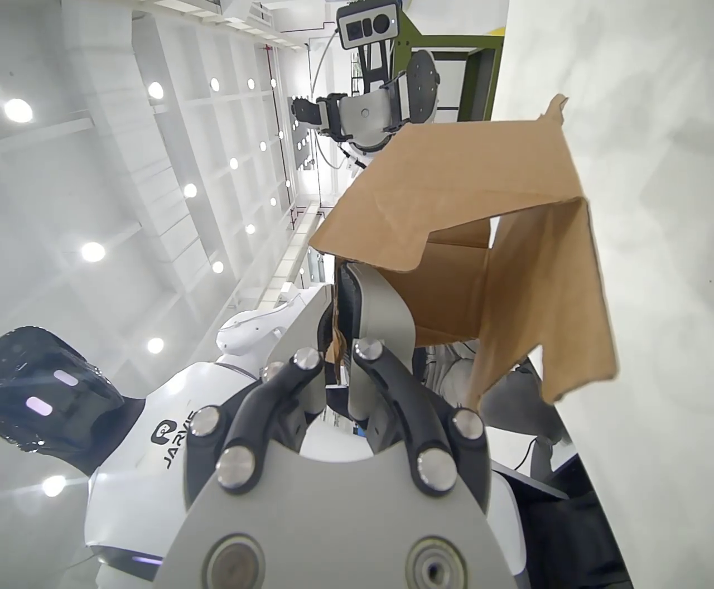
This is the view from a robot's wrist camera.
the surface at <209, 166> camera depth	185.6in
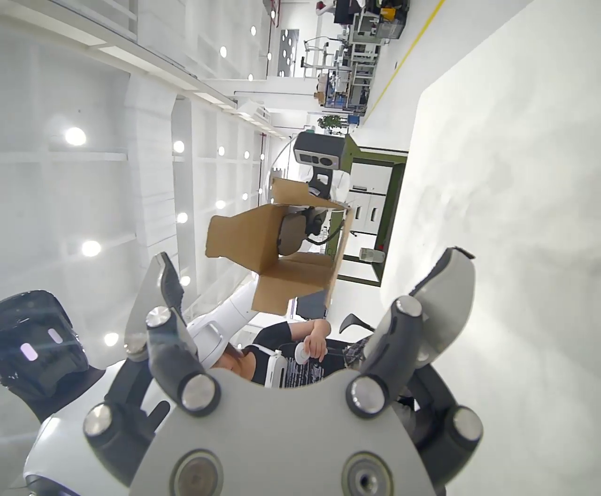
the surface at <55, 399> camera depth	15.4in
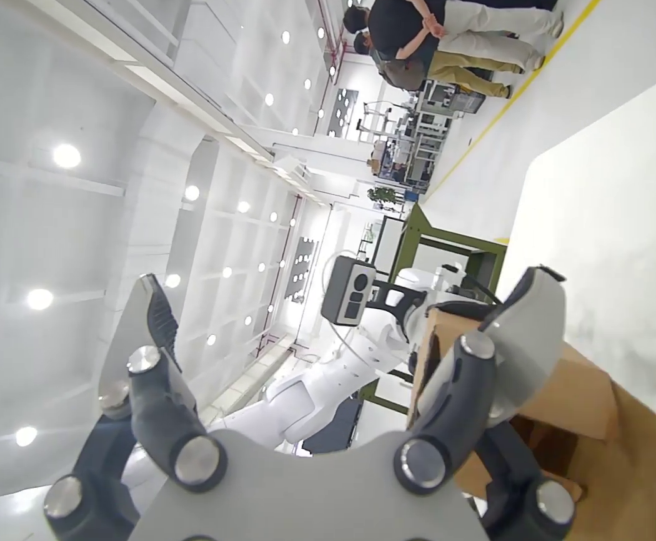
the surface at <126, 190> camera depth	154.6in
